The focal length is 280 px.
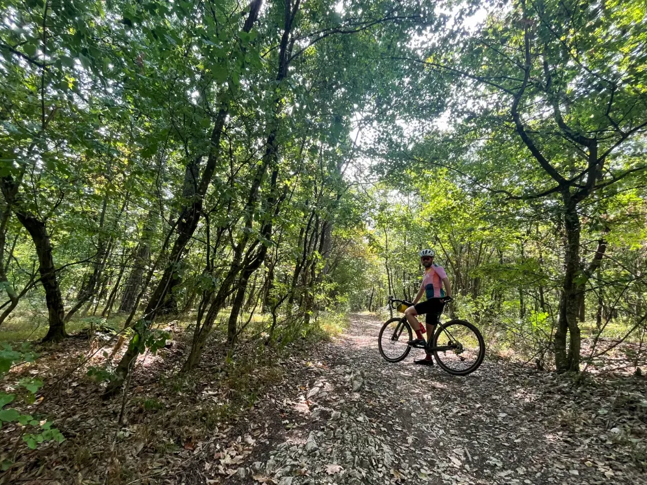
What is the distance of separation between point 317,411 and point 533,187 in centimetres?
638

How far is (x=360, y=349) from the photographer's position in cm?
826

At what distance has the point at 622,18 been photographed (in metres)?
4.55

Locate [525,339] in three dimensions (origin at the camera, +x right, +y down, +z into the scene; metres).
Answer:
(4.72, 2.26, 6.53)

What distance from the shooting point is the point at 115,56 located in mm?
3109

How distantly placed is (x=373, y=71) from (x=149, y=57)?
422 centimetres

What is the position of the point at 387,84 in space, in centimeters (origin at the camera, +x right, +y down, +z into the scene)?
(153, -377, 668)

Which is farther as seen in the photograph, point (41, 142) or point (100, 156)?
point (100, 156)

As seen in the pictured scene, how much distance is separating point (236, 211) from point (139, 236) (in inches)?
91.8

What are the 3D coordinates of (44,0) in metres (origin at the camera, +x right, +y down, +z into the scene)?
(-2.93, -2.54, 2.95)

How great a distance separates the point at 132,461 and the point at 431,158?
777 cm

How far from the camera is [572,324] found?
202 inches

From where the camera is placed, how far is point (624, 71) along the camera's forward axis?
4.17 metres

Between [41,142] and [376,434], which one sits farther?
[376,434]

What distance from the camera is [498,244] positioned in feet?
26.1

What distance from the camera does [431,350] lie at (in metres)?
6.07

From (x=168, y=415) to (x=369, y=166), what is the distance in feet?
25.6

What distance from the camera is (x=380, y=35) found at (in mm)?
5779

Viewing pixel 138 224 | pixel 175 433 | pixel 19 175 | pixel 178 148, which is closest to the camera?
pixel 19 175

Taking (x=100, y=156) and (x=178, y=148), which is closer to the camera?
(x=100, y=156)

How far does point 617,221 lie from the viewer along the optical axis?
473cm

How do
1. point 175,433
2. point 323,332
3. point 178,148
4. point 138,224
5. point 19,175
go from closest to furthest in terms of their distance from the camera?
point 19,175
point 175,433
point 178,148
point 138,224
point 323,332

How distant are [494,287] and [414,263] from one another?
45.8 feet
